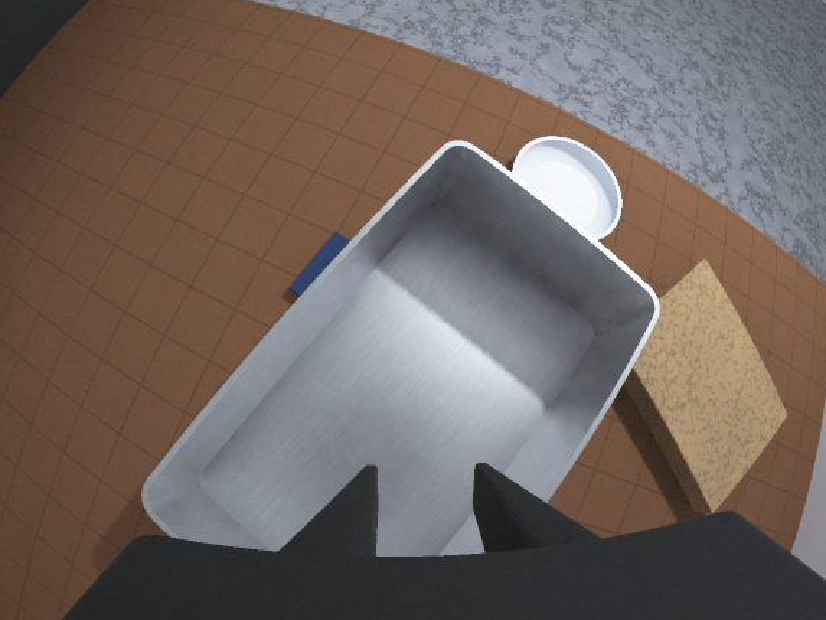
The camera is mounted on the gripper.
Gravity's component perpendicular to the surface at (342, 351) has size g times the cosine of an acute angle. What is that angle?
0°

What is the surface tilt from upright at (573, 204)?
90°

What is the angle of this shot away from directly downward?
15°

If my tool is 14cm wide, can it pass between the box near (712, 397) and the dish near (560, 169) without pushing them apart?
no

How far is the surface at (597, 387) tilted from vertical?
0°

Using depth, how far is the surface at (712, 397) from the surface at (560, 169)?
27cm

